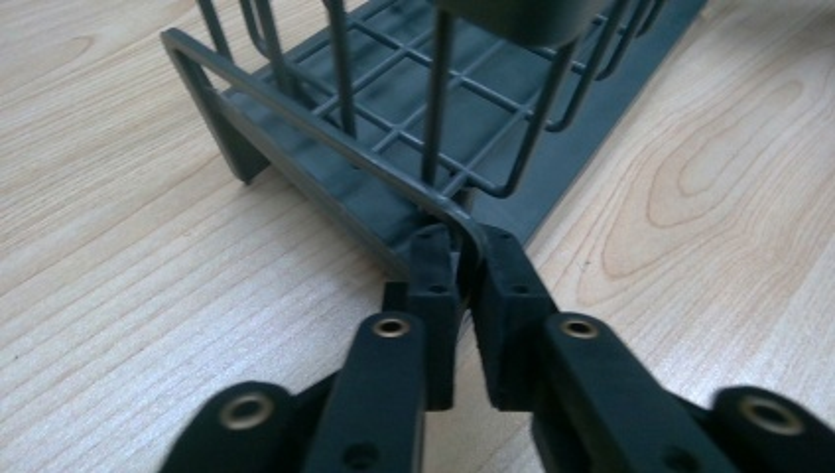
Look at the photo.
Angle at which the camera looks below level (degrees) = 59°
